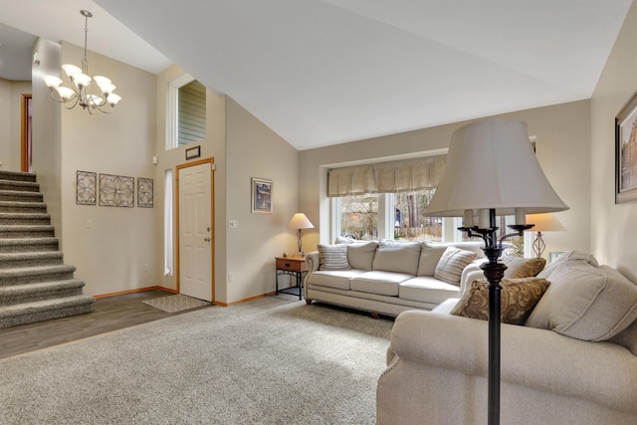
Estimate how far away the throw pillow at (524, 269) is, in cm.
211.5
